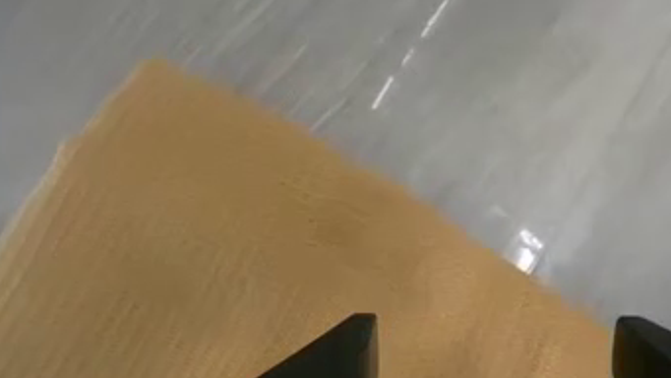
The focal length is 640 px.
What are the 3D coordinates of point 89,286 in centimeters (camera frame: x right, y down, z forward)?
(-7.1, 2.9, 20.0)

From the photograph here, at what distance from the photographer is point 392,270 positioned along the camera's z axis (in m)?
0.207

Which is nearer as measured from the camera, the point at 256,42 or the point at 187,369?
the point at 187,369

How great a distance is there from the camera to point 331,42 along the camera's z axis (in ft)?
0.798

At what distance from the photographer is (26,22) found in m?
0.254

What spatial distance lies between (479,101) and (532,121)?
0.069 feet

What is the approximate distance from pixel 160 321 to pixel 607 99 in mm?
174

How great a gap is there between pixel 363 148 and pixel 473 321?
0.076 meters

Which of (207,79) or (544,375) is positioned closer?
(544,375)

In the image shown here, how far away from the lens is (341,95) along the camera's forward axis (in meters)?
0.239

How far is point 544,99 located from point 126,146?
14.5 centimetres

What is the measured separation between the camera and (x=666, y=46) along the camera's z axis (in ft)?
0.764

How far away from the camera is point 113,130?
8.34 inches

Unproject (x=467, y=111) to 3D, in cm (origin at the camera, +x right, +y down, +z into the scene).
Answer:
(4.9, -2.9, 23.4)

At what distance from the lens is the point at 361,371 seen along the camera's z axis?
3.53 inches

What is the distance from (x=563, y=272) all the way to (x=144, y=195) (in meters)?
0.143

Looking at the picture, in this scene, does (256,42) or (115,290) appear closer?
(115,290)

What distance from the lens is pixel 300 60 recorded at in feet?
0.797

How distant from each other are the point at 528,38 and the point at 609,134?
0.048 meters

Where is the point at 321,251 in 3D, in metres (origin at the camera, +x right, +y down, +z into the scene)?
(-0.004, 0.020, 0.209)

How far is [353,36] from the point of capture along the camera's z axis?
0.797 ft
